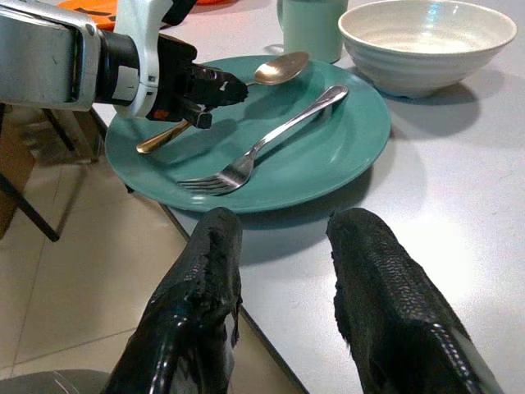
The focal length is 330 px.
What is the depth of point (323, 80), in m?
0.328
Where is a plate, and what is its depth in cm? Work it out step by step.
Location: (329, 148)
Edge pixels: (125, 182), (387, 109)
Apparent span = √((387 − 125)² + (182 − 109)²) = 272 px
Real span ≈ 20.6 cm
Distance = focal length × real span / apparent span = 330 × 20.6 / 272 = 25.0 cm
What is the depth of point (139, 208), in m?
1.168
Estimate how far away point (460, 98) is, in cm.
33.0
